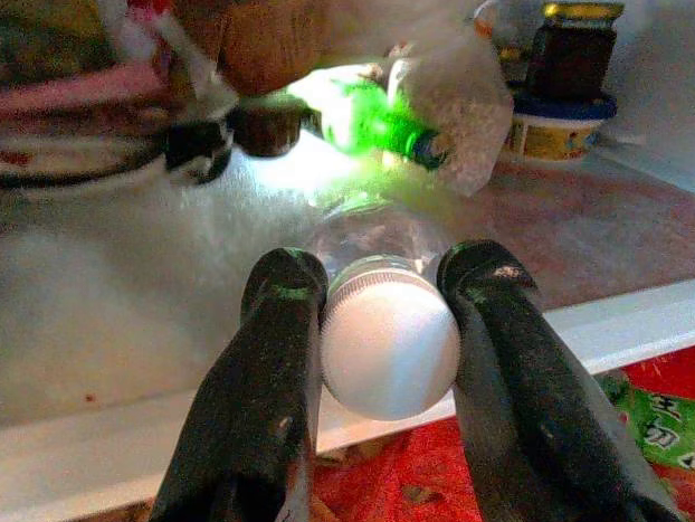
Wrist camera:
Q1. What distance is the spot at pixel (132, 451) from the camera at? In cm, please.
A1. Roughly 13.5 centimetres from the viewpoint.

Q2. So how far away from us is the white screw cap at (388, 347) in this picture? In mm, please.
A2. 83 millimetres from the camera.

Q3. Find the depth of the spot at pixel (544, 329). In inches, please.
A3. Close to 2.8 inches.

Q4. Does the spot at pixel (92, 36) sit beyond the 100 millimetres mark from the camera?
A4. Yes

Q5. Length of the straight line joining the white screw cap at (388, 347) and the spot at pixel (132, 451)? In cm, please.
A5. Best guess: 9.8 centimetres.

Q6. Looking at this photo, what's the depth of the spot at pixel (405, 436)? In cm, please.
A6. It's roughly 28.4 centimetres from the lens.

